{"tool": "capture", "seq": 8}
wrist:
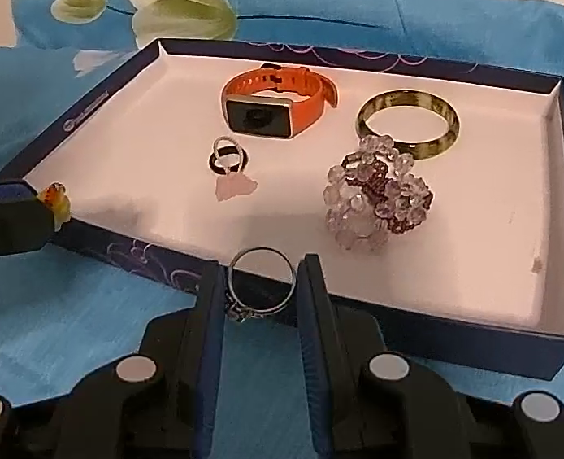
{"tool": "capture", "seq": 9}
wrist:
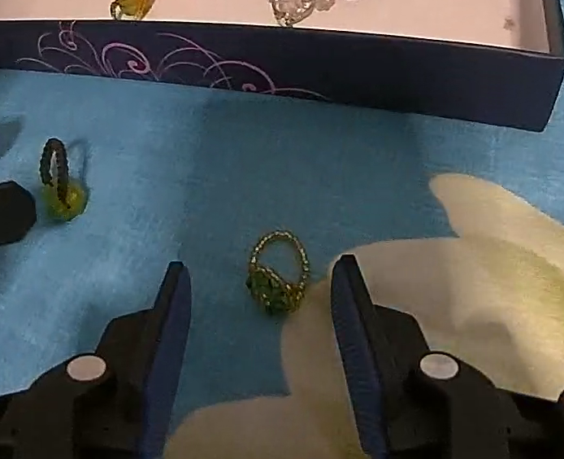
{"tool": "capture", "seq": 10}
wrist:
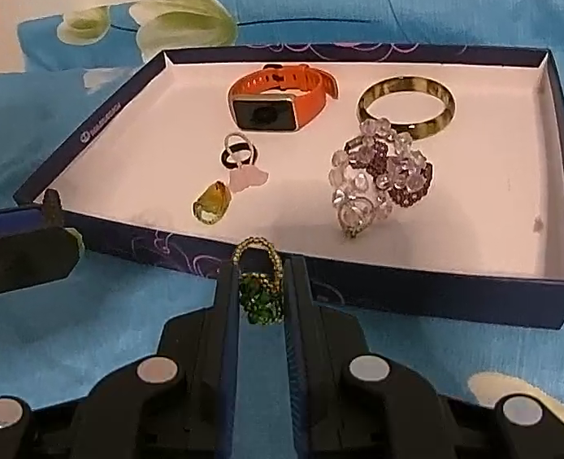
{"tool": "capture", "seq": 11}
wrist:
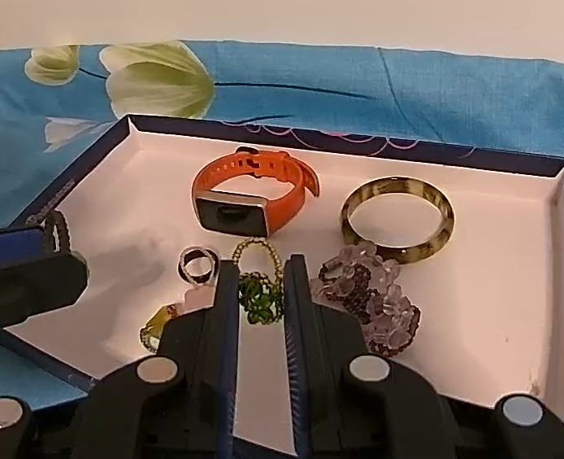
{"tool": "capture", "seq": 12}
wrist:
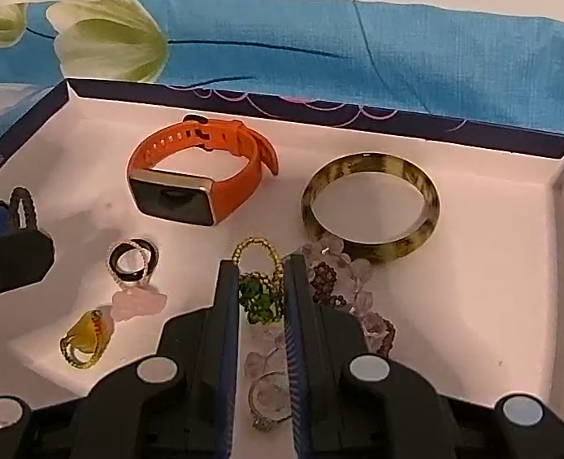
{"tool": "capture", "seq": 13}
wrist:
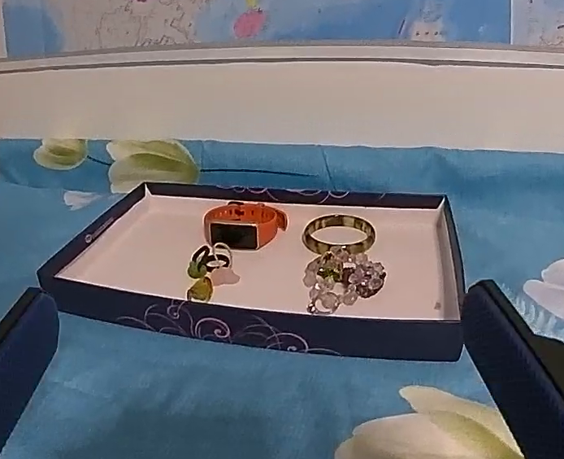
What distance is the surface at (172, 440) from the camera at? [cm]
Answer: 24.5 cm.
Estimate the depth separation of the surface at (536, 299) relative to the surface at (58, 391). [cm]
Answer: 5.6 cm.
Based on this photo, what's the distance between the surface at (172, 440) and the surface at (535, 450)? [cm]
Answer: 21.1 cm.
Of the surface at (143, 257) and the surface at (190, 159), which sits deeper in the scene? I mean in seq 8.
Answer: The surface at (190, 159).
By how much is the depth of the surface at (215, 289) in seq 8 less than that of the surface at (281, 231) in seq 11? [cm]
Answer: 16.7 cm.
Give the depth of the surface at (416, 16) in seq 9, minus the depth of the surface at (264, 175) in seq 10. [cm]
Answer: -9.9 cm.
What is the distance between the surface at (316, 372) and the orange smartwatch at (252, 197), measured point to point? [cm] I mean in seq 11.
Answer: 18.5 cm.
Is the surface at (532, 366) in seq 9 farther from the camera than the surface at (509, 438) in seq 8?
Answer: Yes.
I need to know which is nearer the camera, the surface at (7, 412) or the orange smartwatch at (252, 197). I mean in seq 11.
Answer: The surface at (7, 412).
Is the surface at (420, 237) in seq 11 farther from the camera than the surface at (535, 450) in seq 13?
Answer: Yes.
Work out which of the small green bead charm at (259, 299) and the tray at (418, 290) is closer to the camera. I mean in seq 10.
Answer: The small green bead charm.
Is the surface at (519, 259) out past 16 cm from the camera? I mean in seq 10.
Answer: Yes.
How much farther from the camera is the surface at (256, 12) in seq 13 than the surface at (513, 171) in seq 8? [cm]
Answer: 23.5 cm.
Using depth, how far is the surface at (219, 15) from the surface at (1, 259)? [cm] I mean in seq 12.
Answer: 23.7 cm.
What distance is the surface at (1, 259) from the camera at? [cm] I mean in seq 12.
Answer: 13.2 cm.
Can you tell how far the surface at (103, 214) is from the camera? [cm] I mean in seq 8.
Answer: 26.8 cm.
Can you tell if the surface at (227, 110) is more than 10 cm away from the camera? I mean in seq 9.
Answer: Yes.
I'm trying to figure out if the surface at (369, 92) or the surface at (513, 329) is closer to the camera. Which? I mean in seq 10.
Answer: The surface at (513, 329).
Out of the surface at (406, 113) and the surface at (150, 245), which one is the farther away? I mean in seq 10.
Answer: The surface at (406, 113).
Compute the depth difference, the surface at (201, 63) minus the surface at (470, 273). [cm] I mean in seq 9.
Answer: 4.2 cm.
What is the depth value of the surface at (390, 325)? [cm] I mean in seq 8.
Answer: 17.8 cm.
